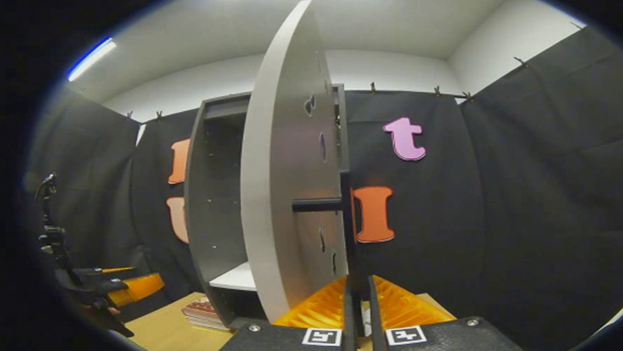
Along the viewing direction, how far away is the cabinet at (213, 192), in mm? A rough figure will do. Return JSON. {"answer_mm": 643}
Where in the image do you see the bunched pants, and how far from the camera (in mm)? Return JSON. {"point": null, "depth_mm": null}
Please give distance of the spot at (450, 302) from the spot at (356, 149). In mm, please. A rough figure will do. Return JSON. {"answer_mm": 988}
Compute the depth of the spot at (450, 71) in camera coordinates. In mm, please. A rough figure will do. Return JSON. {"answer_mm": 1602}
